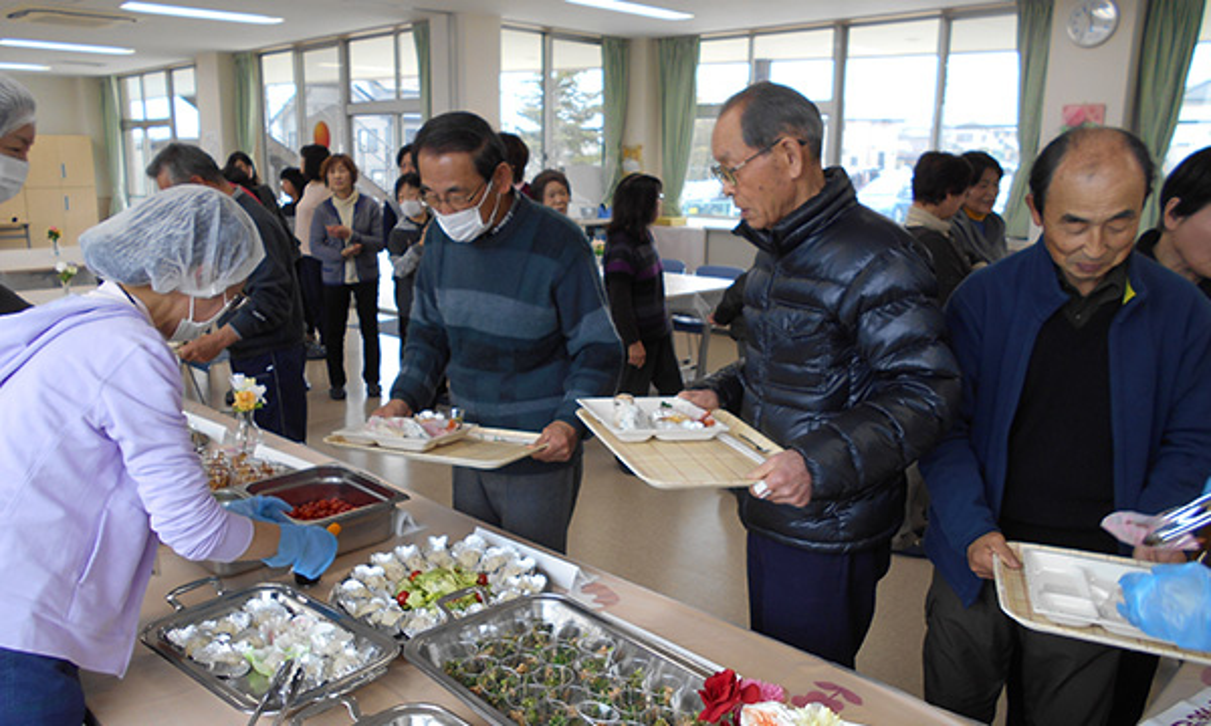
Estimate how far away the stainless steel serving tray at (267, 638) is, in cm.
120.8
